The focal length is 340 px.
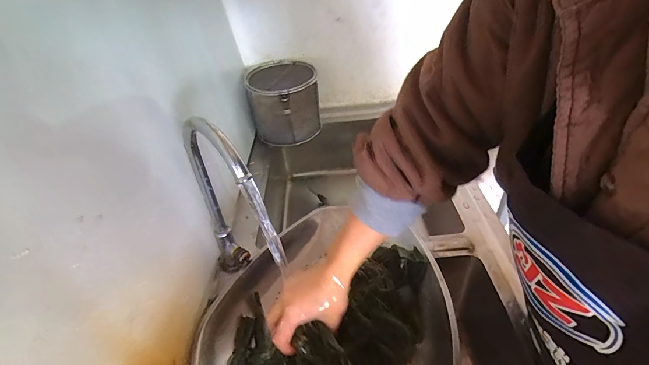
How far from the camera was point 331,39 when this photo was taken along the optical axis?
967 millimetres

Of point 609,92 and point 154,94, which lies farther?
point 154,94

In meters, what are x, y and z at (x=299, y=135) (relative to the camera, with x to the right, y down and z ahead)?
(-0.069, -0.131, 0.943)

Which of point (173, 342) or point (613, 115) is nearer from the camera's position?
point (613, 115)

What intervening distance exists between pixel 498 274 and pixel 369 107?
688mm

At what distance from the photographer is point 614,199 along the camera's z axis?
17.2 centimetres

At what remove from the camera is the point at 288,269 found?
583 mm

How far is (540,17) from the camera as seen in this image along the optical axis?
225 millimetres

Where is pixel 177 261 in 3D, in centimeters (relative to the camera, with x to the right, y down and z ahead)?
(-21.4, 11.5, 49.2)

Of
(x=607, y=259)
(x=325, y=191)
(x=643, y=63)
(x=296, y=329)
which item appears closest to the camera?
(x=643, y=63)

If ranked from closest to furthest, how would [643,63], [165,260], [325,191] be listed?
1. [643,63]
2. [165,260]
3. [325,191]

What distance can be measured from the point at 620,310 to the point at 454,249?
421mm

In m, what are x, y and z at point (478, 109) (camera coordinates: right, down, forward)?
(0.134, -0.064, 0.295)

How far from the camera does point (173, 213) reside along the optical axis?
0.49m

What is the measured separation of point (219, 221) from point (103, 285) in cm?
22.8

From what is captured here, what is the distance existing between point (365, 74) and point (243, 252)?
2.260 ft

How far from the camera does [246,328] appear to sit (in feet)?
1.69

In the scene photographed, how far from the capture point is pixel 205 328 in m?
0.49

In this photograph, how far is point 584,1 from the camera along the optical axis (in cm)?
15.1

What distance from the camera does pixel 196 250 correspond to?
54.2cm

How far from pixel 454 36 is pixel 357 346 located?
371 mm

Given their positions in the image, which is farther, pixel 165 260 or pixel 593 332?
pixel 165 260

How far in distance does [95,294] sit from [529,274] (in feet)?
1.27
